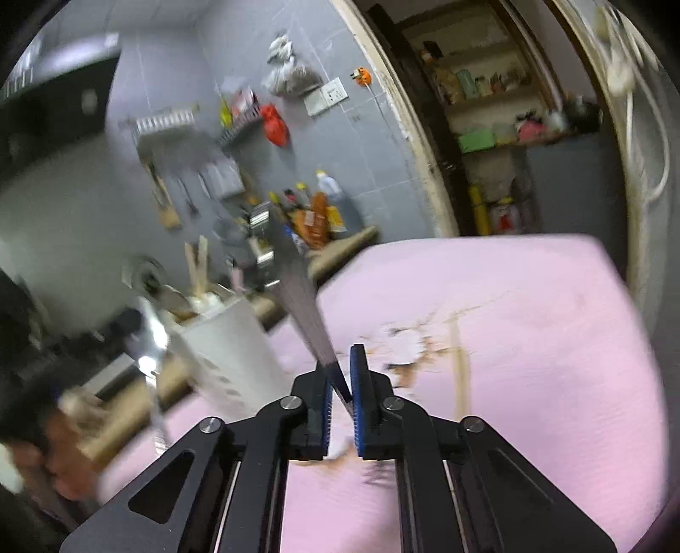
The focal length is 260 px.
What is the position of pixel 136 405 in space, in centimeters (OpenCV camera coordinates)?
(-36.4, 21.9, 33.1)

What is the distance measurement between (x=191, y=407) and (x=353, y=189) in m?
0.83

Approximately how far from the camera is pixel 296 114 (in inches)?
33.22

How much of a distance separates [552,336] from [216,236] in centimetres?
110.2

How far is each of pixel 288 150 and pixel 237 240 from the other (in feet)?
1.43

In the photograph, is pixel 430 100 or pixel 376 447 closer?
pixel 376 447

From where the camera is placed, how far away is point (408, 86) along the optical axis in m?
0.70

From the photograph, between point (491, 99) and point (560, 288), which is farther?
point (491, 99)

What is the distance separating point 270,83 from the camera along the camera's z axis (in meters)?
0.72

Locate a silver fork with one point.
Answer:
(297, 294)

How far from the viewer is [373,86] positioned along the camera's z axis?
2.149ft

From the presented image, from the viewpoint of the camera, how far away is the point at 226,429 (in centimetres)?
6.4

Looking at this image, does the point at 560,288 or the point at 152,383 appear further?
the point at 560,288

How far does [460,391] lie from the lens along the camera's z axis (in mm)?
176

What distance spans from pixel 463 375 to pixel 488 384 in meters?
0.03

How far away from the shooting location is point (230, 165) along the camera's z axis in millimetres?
978

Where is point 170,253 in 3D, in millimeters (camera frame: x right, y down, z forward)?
(-634, -115, 844)

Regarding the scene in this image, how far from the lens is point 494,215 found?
156.5 cm
